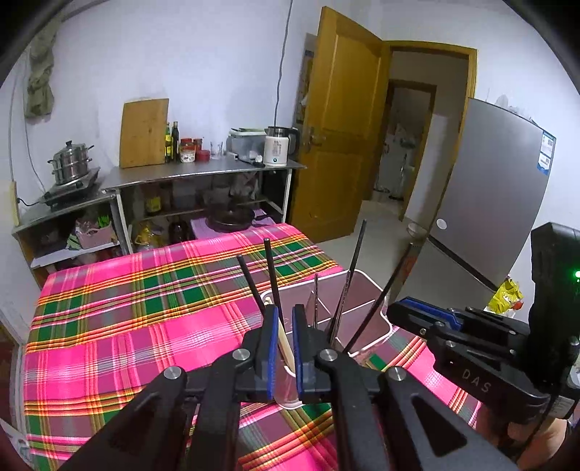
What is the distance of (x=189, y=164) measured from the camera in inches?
45.87

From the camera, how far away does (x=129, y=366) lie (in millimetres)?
245

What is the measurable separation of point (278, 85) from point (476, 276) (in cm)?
179.2

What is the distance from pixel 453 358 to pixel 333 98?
65.00 inches

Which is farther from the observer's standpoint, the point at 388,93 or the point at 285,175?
the point at 388,93

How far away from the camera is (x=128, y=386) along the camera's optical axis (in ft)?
0.718

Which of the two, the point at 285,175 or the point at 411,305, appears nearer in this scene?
the point at 411,305

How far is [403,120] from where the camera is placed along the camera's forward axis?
2.801 m

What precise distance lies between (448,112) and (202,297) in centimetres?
307.6

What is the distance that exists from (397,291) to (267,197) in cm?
126.1

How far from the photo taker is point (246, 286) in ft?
1.440

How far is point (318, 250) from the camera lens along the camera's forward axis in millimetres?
590

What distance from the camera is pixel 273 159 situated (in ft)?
4.033

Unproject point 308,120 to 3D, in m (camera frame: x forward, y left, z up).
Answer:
(1.282, -0.137, 0.875)

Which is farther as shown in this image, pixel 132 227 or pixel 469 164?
pixel 132 227

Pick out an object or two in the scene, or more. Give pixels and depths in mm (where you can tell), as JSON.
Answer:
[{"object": "plaid tablecloth", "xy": [127, 326], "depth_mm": 302}, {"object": "pale wooden chopstick", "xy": [286, 344]}]

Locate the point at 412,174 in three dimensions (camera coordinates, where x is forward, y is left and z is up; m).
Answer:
(2.554, -1.697, 1.069)

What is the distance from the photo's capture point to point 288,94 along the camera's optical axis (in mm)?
1435
